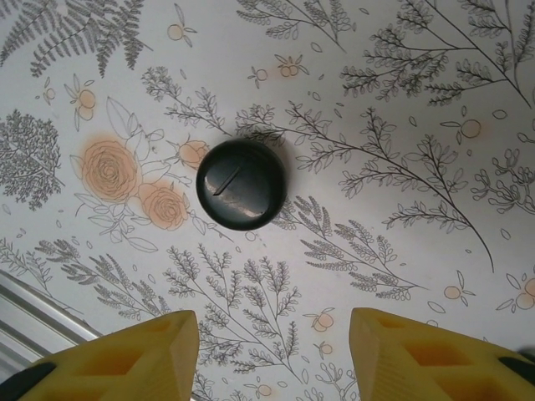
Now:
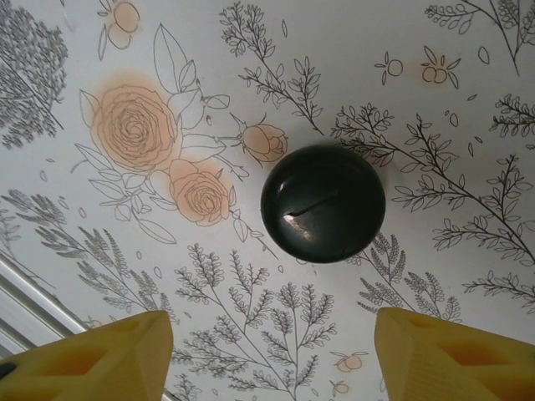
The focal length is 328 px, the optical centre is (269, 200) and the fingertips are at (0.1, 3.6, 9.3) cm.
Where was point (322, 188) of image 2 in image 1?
[229, 168]
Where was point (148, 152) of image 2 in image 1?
[121, 185]
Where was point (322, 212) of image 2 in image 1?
[235, 186]
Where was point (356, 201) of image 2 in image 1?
[258, 171]
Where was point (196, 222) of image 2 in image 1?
[167, 229]
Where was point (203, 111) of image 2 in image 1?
[149, 145]
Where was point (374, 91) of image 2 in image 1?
[254, 94]
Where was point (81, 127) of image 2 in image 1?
[75, 180]
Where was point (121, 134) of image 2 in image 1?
[101, 177]
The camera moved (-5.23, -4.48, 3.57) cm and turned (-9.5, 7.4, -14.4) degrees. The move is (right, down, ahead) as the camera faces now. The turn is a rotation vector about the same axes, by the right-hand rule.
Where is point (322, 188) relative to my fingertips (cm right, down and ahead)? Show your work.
Same point in image 1: (229, 168)
Lens distortion: small
Without the rotation = (229, 168) rotated by (9.5, -7.4, 14.4) degrees = (200, 96)
Disparity in x = 200 − 322 = -122 px
Pixels from centre = 200 − 269 = -69 px
Depth = (focal length × move right − pixels from centre × move ahead) ÷ disparity = (328 × (-5.23) − (-69) × 3.57) ÷ (-122) = (-1715.44 − (-246.33)) ÷ (-122) = -1469.11 ÷ (-122) = 12.0 cm
Right of the camera = (x − centre x) × depth ÷ focal length = (322 − 269) × 12.0 ÷ 328 = 1.9 cm
Down from the camera = (y − centre y) × depth ÷ focal length = (188 − 200) × 12.0 ÷ 328 = -0.4 cm
Offset = (right, down, depth) − fingertips = (1.9, -0.4, 12.0) − (0.1, 3.6, 9.3) = (1.8, -4.0, 2.7) cm
Between the fingers? no
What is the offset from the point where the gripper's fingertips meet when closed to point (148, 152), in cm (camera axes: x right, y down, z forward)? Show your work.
Same point in image 1: (121, 185)
Lens distortion: small
Without the rotation = (121, 185) rotated by (9.5, -7.4, 14.4) degrees = (78, 81)
Disparity in y = 81 − 152 = -71 px
Pixels from centre = 81 − 200 = -119 px
Depth = (focal length × move down − pixels from centre × move ahead) ÷ disparity = (328 × (-4.48) − (-119) × 3.57) ÷ (-71) = (-1469.44 − (-424.83)) ÷ (-71) = -1044.61 ÷ (-71) = 14.7 cm
Right of the camera = (x − centre x) × depth ÷ focal length = (148 − 269) × 14.7 ÷ 328 = -5.4 cm
Down from the camera = (y − centre y) × depth ÷ focal length = (152 − 200) × 14.7 ÷ 328 = -2.2 cm
Offset = (right, down, depth) − fingertips = (-5.4, -2.2, 14.7) − (0.1, 3.6, 9.3) = (-5.5, -5.8, 5.4) cm
Between the fingers? no
